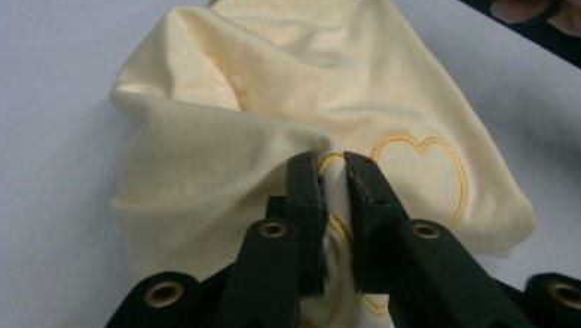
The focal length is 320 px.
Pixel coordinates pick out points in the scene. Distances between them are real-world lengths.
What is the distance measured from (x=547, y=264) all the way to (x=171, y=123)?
10.50 inches

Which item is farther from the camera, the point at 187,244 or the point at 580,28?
the point at 580,28

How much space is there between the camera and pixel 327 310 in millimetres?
84

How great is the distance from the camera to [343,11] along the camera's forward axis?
216mm

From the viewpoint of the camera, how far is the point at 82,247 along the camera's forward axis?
162 mm

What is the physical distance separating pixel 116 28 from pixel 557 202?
15.12 inches

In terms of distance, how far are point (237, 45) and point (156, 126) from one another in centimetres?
7.1

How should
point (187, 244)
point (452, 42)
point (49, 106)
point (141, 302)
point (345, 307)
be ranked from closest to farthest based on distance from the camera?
point (141, 302), point (345, 307), point (187, 244), point (49, 106), point (452, 42)

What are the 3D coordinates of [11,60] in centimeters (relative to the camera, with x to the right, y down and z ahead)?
(-18.0, -6.7, 21.1)

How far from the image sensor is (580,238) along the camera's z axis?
0.248 meters

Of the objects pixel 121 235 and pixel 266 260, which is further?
pixel 121 235

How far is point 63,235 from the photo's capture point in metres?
0.163

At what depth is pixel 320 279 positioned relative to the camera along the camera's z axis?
0.082 metres

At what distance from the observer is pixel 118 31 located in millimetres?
247

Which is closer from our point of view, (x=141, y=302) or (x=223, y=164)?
(x=141, y=302)

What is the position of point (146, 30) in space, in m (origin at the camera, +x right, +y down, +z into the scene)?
(-0.113, -0.105, 0.254)

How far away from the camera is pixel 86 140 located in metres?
0.193

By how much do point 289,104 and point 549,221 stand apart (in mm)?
234

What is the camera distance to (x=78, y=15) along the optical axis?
9.69 inches

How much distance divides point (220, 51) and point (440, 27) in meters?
0.314

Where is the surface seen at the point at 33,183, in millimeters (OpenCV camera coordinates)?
(-135, 10, 173)

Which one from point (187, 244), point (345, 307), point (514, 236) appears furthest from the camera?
point (514, 236)
